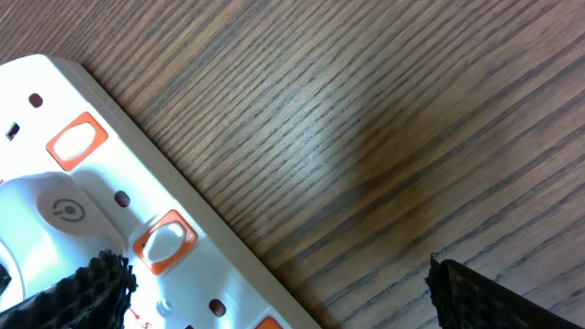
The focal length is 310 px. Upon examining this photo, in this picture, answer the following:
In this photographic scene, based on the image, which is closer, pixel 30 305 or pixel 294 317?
pixel 30 305

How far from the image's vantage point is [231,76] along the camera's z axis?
13.0cm

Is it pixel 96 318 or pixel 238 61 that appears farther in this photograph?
pixel 238 61

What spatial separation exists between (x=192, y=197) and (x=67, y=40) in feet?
0.326

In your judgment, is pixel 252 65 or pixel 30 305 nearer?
pixel 30 305

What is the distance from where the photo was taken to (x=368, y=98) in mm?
120

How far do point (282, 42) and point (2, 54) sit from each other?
0.146m

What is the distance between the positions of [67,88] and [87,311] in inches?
3.69

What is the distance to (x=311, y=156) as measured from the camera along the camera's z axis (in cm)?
12.7

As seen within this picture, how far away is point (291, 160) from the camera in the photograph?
0.128 meters

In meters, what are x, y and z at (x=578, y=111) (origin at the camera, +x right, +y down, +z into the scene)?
(0.099, -0.018, 0.108)

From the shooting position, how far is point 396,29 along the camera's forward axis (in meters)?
0.116

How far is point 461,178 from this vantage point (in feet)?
0.383

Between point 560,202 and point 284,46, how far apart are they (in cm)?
11.7

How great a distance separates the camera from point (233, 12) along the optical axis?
0.128 metres

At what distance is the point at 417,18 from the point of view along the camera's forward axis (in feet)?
0.376

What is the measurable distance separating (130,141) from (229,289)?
0.236 ft

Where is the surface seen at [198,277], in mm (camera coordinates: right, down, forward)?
(-35, 42, 116)

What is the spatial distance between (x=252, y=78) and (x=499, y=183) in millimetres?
103

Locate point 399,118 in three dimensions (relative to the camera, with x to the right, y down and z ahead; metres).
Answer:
(0.041, -0.018, 0.119)

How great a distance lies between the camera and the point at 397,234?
0.123 metres
